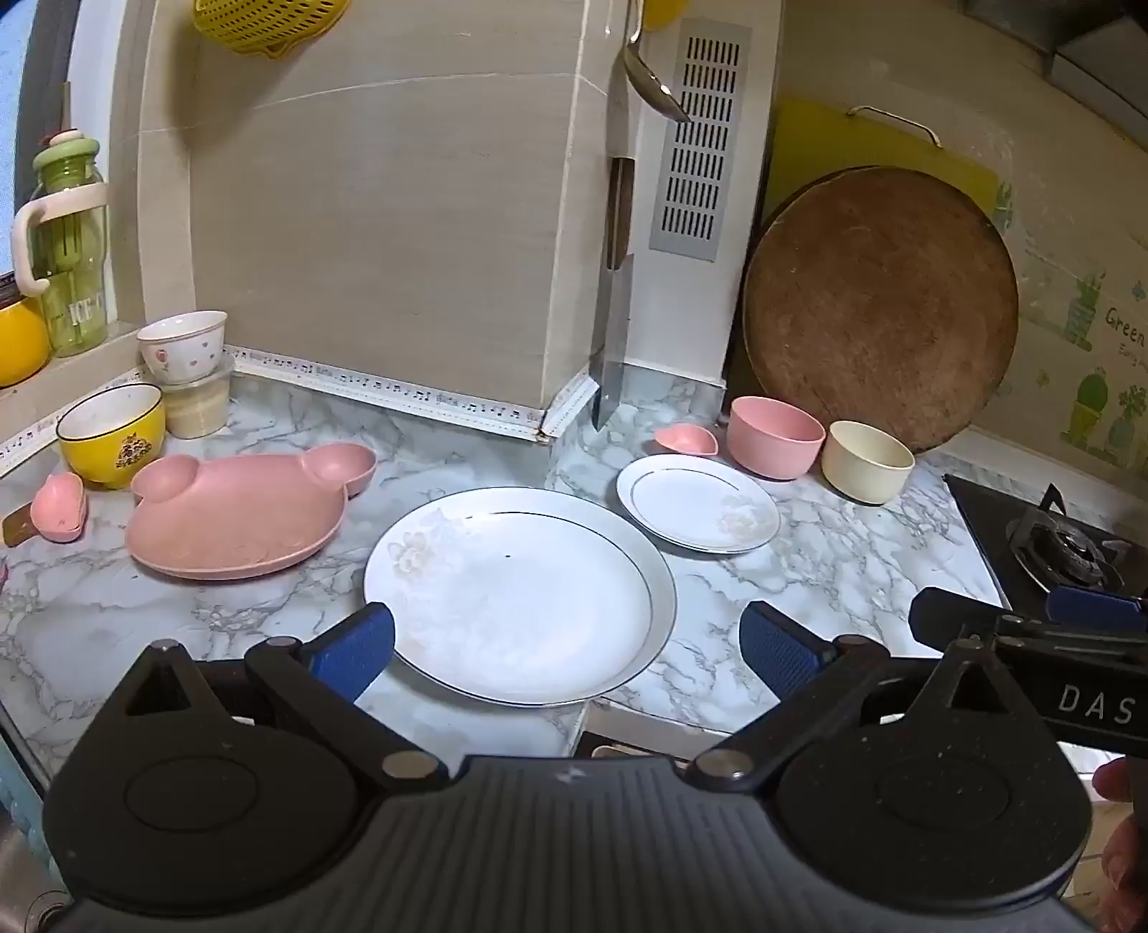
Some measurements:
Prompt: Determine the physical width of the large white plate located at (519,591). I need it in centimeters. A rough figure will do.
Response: roughly 20 cm

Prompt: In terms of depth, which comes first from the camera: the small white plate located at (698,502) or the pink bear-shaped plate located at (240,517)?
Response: The pink bear-shaped plate is closest.

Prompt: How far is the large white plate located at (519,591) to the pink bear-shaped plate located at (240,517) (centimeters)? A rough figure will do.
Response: ~25 cm

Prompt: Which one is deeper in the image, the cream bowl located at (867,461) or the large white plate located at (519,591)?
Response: The farther one is the cream bowl.

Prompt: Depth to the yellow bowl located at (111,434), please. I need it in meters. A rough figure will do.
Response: Roughly 0.36 m from the viewpoint.

